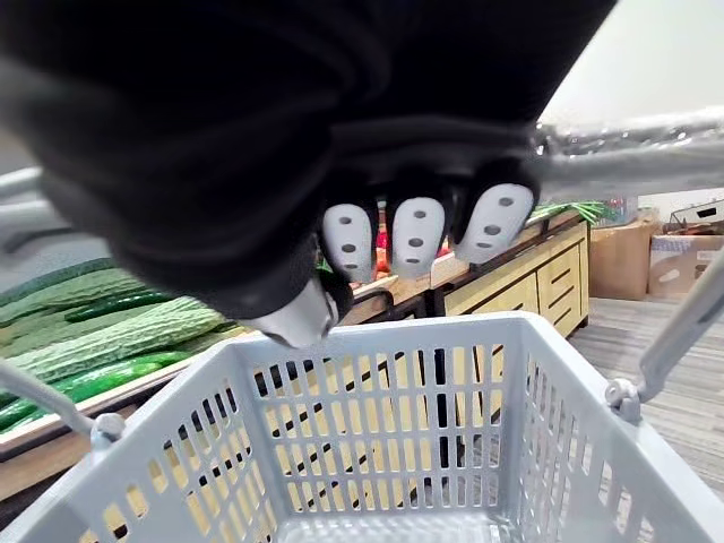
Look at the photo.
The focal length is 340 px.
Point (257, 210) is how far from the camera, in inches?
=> Maybe 2.4 in.
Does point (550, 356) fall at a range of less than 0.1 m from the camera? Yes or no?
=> No.
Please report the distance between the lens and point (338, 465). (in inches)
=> I'd say 12.3 in.
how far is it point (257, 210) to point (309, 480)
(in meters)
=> Best guess: 0.324 m.
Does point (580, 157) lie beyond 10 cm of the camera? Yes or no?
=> No.
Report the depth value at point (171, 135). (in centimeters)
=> I'd say 4.8 cm.
